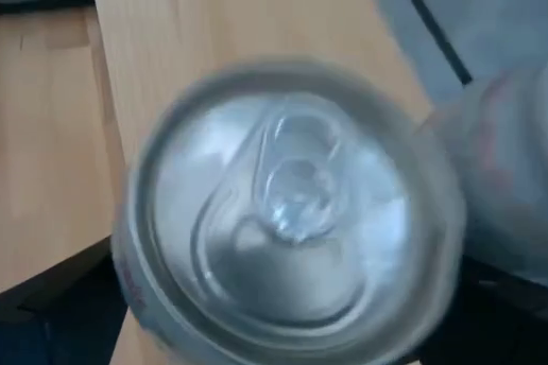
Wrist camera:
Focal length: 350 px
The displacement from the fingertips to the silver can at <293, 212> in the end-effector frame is 0.4 cm right, 2.6 cm up and 2.9 cm back.
